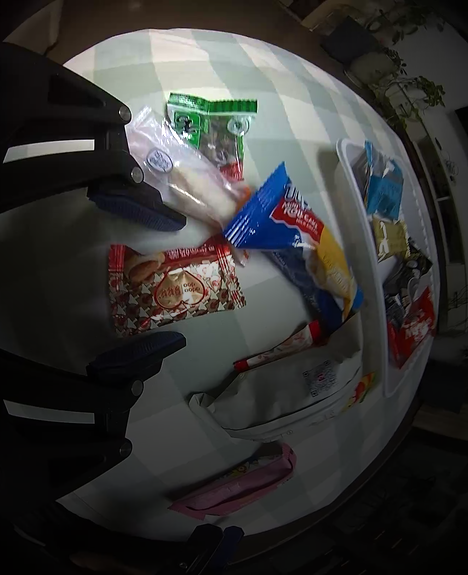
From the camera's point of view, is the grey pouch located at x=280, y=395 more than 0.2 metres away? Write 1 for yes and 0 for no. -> 0
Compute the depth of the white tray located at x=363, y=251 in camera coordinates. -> 0.171 metres
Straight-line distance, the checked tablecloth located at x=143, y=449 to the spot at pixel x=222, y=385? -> 0.074 metres
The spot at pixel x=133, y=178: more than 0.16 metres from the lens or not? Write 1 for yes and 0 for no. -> 0
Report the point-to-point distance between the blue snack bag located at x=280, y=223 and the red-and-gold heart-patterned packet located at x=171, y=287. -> 0.066 metres
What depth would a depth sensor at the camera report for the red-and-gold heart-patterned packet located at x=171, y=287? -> 0.105 metres
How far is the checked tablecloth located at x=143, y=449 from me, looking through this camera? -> 0.106 metres
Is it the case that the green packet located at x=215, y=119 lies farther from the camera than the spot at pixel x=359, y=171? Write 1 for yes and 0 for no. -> 0
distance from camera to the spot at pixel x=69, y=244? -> 0.095 metres
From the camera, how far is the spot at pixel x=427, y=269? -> 0.213 metres
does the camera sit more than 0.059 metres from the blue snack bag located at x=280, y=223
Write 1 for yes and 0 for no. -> 1
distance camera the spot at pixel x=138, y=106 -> 0.107 metres
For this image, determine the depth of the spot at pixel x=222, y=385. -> 0.133 metres
